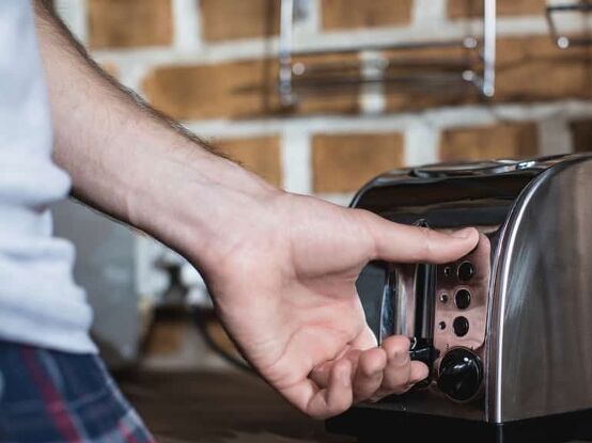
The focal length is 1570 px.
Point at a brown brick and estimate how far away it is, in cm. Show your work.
Position in the image: (232, 90)
Edge pixels: (142, 88), (356, 96)
Apparent size = √((356 − 142)² + (96 − 88)²) = 214 px
Actual size ≈ 20.9 cm
Distance from the camera = focal length × actual size ÷ apparent size = 1570 × 20.9 ÷ 214 = 153.3 cm
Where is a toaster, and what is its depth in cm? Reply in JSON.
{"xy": [532, 304], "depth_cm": 102.1}
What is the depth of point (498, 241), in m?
1.015
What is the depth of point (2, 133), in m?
0.828
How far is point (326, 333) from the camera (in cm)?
105.5
